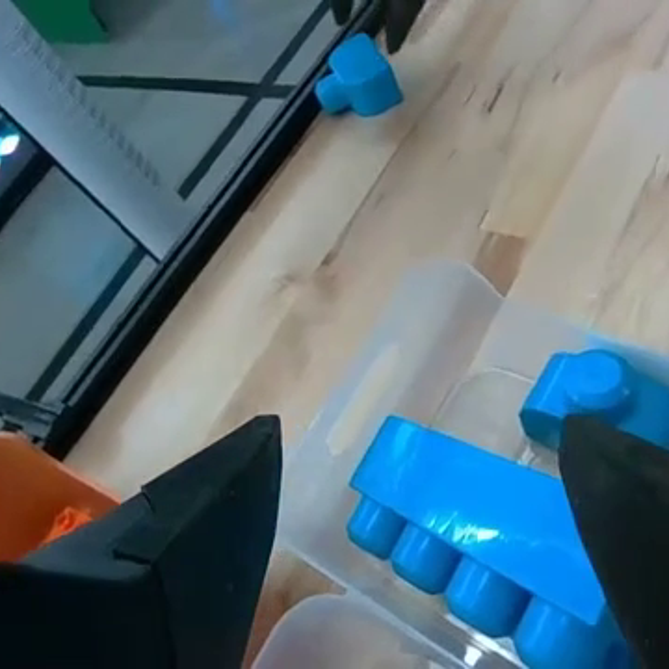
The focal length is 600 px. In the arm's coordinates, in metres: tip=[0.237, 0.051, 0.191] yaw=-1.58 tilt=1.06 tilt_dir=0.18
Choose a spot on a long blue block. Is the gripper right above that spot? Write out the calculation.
Long blue block: at (463, 513)
Where the gripper would land: (512, 617)
Offset right in the picture ≈ -0.012 m
Offset up in the picture ≈ 0.036 m
Picture right, in the arm's axes = (cos(yaw), sin(yaw)) = (cos(-1.58), sin(-1.58)) = (-0.009, -1.000)
Picture up, in the arm's axes = (-sin(yaw), cos(yaw)) = (1.000, -0.009)
Move = offset right × picture right + offset up × picture up = -0.012 × (-0.009, -1.000) + 0.036 × (1.000, -0.009) = (0.036, 0.012) m
New position = tip + move = (0.237, 0.051) + (0.036, 0.012) = (0.273, 0.063) m
Length of the move = √(0.036² + 0.012²) = 0.038 m
Lined up (within 0.02 m)? 0.038 ≥ 0.02, so no
